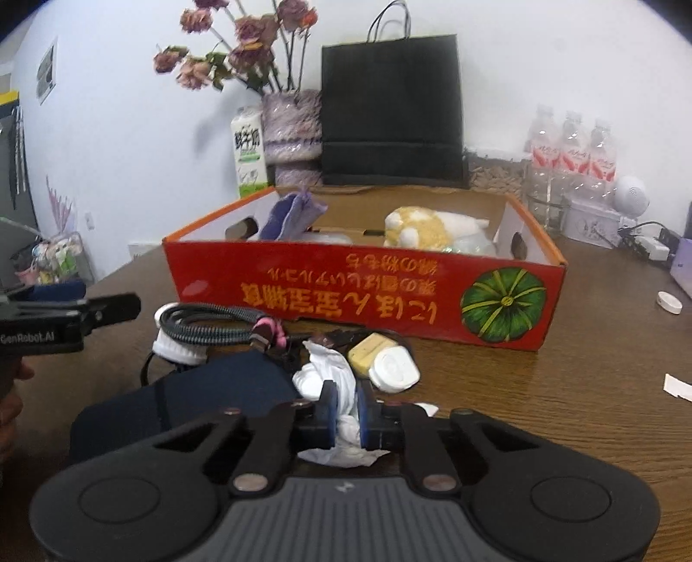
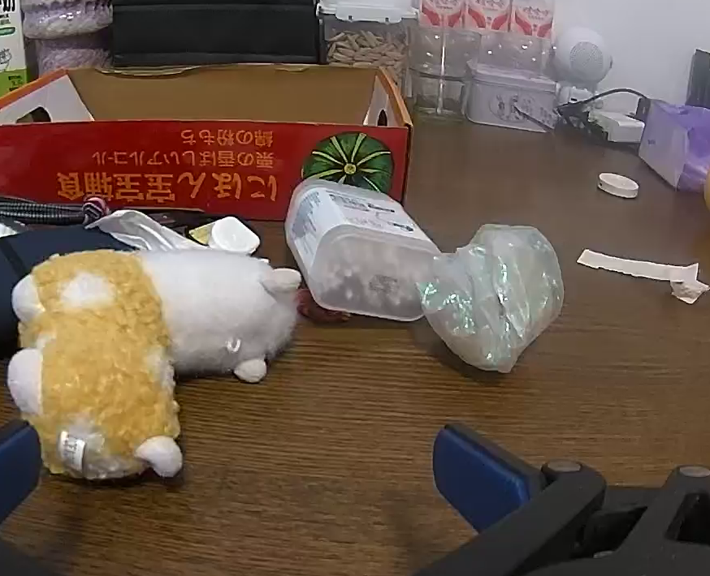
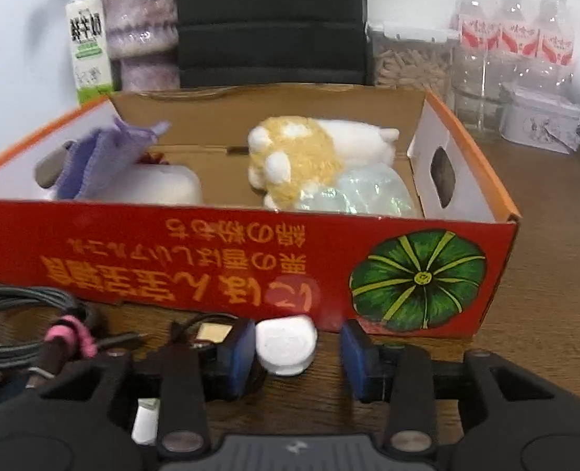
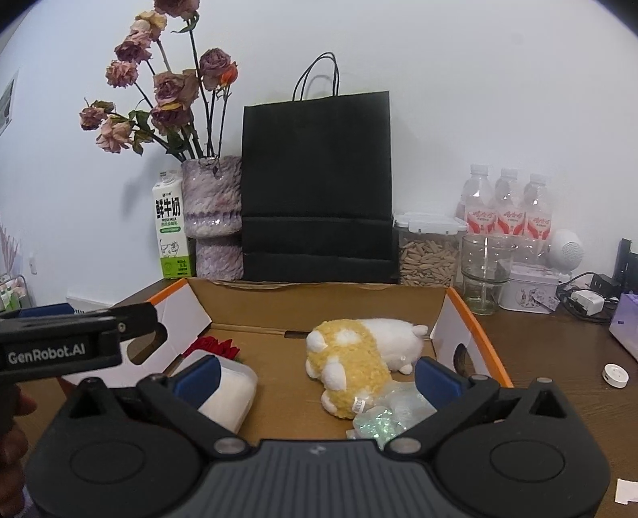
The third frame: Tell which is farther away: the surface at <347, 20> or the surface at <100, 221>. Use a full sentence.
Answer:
Of the surface at <347, 20> and the surface at <100, 221>, the one with the larger depth is the surface at <347, 20>.
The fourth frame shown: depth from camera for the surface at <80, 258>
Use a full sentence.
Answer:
Looking through the camera, the surface at <80, 258> is about 843 mm away.
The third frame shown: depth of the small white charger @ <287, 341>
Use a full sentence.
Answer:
The z-distance from the camera to the small white charger @ <287, 341> is 162 mm.
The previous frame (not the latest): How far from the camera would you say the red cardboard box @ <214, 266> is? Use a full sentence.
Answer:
The distance between the lens and the red cardboard box @ <214, 266> is 172 mm.
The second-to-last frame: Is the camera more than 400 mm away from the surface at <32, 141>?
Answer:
no
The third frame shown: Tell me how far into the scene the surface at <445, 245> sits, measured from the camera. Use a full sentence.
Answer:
From where the picture was taken, the surface at <445, 245> is about 147 mm away.
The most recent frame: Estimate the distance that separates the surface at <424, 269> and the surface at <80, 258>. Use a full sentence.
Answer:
The surface at <424, 269> and the surface at <80, 258> sit about 1114 mm from each other.
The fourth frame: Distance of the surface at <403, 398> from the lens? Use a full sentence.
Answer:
The range from the camera to the surface at <403, 398> is 163 mm.
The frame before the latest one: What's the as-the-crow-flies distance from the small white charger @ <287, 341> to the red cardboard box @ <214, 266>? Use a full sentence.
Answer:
Going straight from the small white charger @ <287, 341> to the red cardboard box @ <214, 266> covers 46 mm.
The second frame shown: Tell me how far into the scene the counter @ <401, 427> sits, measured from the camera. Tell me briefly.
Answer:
The depth at the counter @ <401, 427> is 245 mm.
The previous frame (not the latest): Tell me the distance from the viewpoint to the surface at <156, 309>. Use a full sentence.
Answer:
Seen from the camera, the surface at <156, 309> lies at a depth of 205 mm.
